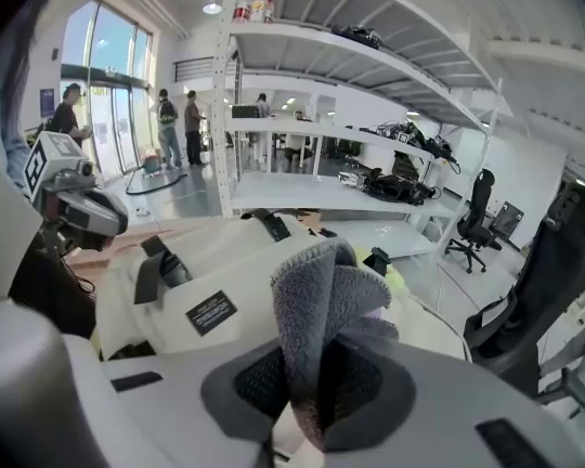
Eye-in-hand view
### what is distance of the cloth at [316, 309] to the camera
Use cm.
7.2cm.

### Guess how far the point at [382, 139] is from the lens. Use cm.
73.9cm.

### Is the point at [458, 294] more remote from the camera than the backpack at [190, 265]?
Yes.

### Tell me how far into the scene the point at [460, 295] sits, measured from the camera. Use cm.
102.5cm.

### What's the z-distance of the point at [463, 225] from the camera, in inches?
52.8in.

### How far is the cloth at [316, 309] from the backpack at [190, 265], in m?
0.196m.

